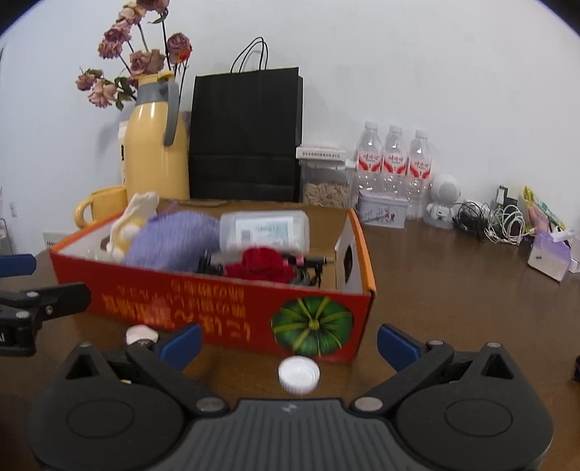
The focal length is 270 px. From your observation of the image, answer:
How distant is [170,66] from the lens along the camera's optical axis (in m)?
0.432

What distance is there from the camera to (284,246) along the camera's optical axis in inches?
9.65

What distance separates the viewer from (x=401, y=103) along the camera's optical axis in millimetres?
535

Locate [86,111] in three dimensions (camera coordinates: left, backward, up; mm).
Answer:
(724, -634, 533)

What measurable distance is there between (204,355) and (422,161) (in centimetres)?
59.8

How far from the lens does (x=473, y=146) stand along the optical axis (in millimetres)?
540

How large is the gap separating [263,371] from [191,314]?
0.071 m

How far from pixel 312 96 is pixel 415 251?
1.436ft

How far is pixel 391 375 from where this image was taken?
192 millimetres

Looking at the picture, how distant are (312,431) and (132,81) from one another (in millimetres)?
655

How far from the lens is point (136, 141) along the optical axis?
41.5 centimetres

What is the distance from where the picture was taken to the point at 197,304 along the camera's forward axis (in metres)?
0.193

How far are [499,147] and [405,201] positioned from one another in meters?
0.376

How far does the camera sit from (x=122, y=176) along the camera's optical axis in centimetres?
53.2

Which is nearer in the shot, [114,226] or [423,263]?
[114,226]

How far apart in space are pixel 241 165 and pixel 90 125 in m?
0.657

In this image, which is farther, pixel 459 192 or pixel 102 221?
pixel 459 192

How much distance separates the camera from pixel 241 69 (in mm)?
552

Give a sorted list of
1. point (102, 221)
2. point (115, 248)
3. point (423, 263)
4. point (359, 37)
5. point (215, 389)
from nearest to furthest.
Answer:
point (215, 389)
point (115, 248)
point (102, 221)
point (423, 263)
point (359, 37)

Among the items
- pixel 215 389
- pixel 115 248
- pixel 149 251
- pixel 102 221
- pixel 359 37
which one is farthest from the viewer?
pixel 359 37

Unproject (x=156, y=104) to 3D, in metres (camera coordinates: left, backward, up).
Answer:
(0.256, -0.405, 0.301)

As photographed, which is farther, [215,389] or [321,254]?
[321,254]

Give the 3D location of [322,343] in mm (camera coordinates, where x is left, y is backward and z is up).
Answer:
(-24, -193, -60)
